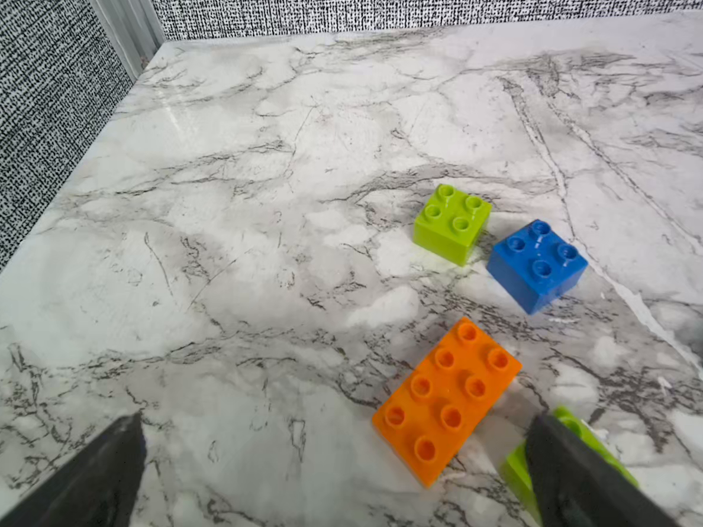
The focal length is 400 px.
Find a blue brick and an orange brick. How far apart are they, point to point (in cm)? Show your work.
Blue brick: pixel (538, 265), depth ≈ 18.7 cm
Orange brick: pixel (439, 403), depth ≈ 16.6 cm
Gap in the image plane ≈ 7.3 cm
Depth gap = 18.7 - 16.6 = 2.1 cm
Total distance = sqrt(gap in the image plane^2 + depth gap^2) = sqrt(7.3^2 + 2.1^2) = 7.6 cm
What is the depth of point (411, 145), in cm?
27.2
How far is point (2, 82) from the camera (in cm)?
34.2
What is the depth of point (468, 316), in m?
0.197
